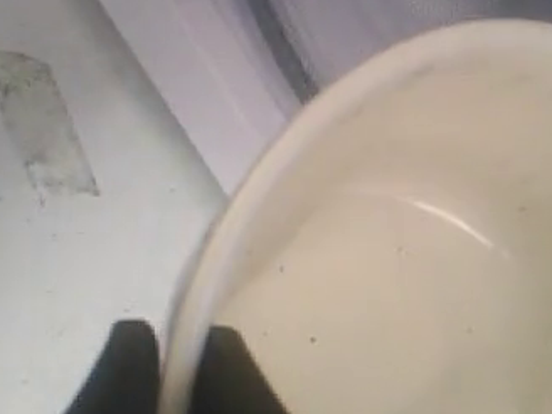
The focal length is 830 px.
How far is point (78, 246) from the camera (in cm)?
25.4
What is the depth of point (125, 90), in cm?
27.4
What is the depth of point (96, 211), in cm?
26.0
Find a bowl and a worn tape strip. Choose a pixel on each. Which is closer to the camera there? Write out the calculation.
Bowl: pixel (495, 335), depth ≈ 17.2 cm
Worn tape strip: pixel (42, 123), depth ≈ 25.9 cm
Comparison: 17.2 < 25.9
Closer: bowl
